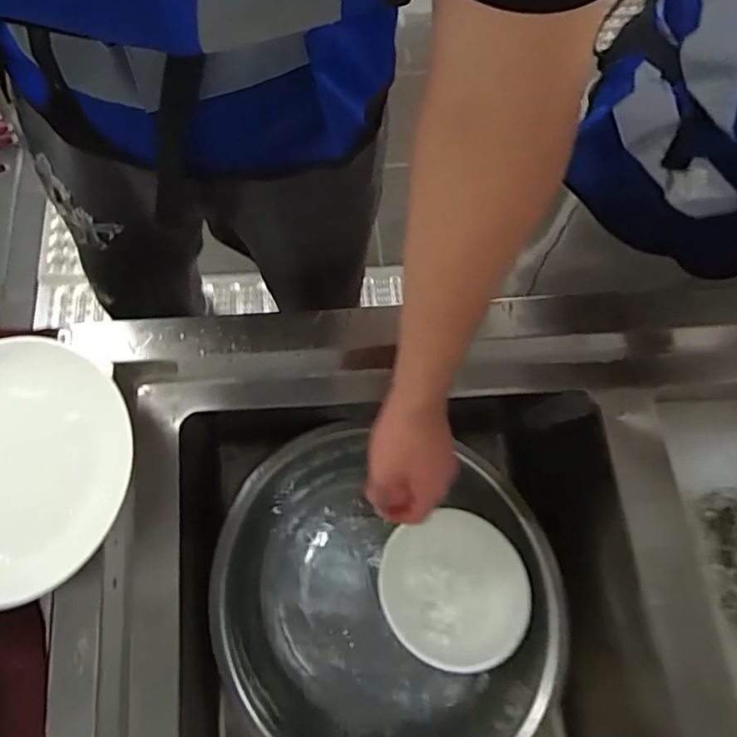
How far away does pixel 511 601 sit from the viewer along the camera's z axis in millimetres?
682

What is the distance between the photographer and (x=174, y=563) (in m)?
0.528

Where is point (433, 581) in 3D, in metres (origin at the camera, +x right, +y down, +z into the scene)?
(0.062, 0.226, 0.716)

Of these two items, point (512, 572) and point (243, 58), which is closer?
point (243, 58)

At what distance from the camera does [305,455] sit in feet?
2.363

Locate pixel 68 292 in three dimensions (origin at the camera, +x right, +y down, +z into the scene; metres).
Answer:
(-0.720, -0.180, 1.313)

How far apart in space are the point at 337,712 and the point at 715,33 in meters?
0.711

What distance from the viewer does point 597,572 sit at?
0.712 metres

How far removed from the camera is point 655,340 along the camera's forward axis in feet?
2.440

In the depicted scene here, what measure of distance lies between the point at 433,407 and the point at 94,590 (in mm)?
315

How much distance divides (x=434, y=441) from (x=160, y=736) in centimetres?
31.7

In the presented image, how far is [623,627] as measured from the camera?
0.676 meters

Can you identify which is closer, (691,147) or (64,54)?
(64,54)

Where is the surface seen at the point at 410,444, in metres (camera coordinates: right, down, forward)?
(0.028, 0.057, 0.504)

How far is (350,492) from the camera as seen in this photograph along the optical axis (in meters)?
0.759

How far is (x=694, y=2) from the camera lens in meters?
0.498

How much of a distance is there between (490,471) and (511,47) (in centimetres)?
52.4

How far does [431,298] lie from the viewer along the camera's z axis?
41.4cm

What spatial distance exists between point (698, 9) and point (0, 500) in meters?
0.680

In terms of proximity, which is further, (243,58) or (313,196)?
(313,196)

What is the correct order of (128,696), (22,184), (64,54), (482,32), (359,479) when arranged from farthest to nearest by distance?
(22,184)
(359,479)
(128,696)
(64,54)
(482,32)

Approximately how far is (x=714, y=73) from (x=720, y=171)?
99 mm

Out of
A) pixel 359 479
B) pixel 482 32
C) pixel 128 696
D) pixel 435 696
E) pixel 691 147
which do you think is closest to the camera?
pixel 482 32
